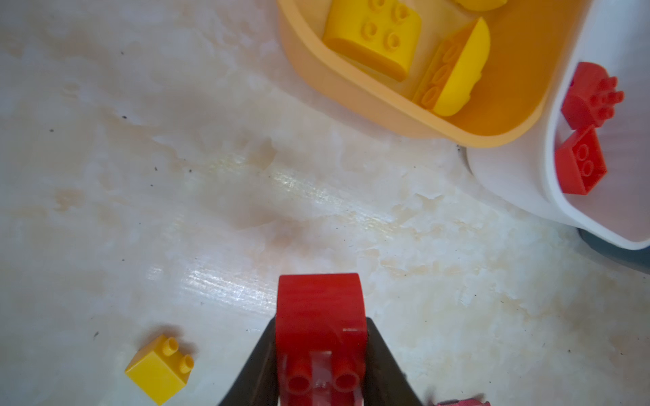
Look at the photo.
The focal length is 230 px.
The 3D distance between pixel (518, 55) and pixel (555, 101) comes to 1.7 in.
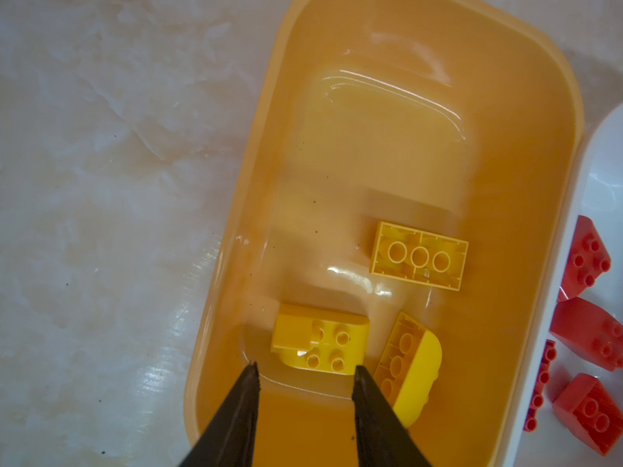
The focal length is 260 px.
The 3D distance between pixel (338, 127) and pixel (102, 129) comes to 6.1 in.
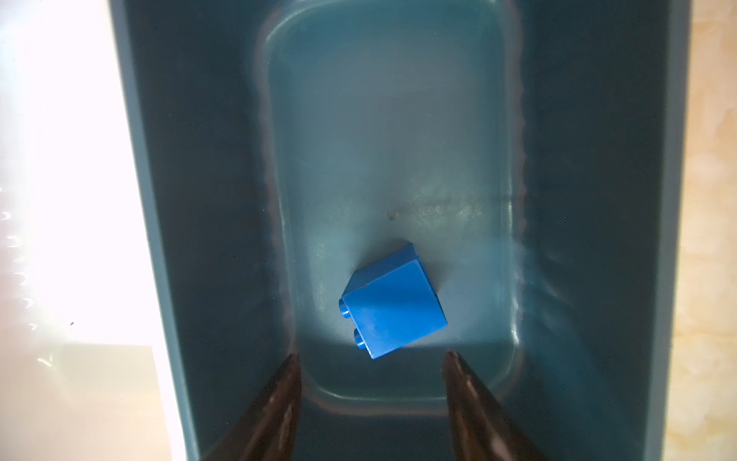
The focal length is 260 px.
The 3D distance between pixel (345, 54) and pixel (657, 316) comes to 6.2 in.
